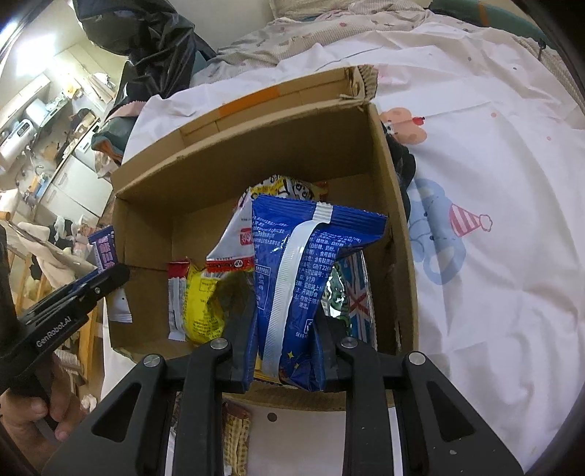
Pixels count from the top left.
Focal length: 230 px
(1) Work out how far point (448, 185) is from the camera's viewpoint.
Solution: 7.7 inches
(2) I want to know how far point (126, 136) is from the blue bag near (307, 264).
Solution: 23.4 inches
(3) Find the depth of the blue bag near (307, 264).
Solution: 3.6 inches
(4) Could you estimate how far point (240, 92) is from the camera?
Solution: 21.1 inches
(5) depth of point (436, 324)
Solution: 6.0 inches
